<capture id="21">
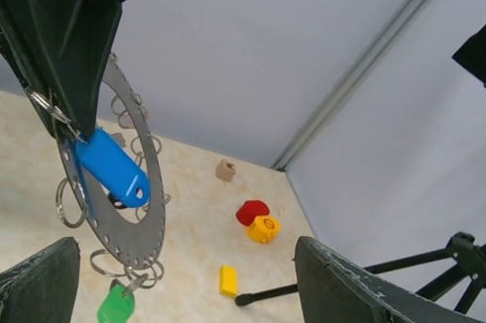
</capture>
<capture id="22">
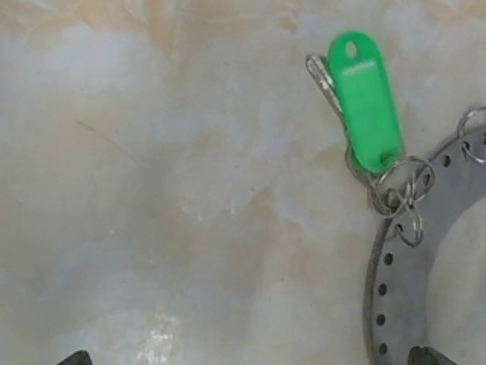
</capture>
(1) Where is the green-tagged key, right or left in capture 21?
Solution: Left.
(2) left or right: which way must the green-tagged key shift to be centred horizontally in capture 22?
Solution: Left.
